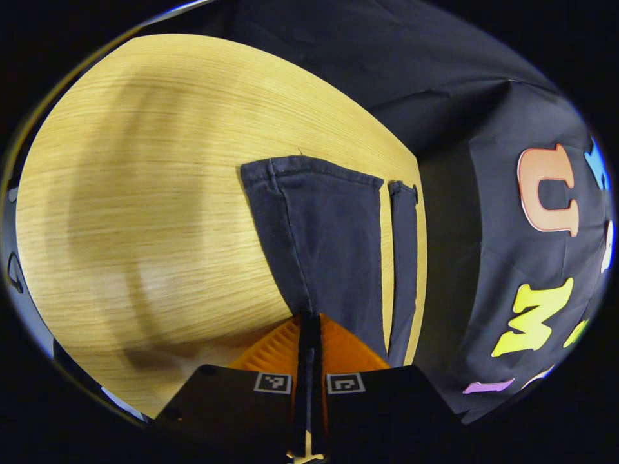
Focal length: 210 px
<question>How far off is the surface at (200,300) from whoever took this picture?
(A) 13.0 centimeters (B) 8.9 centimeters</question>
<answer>(B) 8.9 centimeters</answer>
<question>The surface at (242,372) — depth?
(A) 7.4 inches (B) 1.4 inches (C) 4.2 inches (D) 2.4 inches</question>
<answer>(D) 2.4 inches</answer>
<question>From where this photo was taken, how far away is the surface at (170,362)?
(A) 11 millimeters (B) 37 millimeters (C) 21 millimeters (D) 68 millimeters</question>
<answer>(D) 68 millimeters</answer>
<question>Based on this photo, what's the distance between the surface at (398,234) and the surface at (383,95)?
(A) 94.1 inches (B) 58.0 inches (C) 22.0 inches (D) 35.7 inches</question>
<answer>(C) 22.0 inches</answer>
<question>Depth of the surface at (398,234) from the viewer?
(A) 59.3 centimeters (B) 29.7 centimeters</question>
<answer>(B) 29.7 centimeters</answer>
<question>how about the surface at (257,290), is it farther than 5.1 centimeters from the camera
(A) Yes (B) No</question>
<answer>(A) Yes</answer>
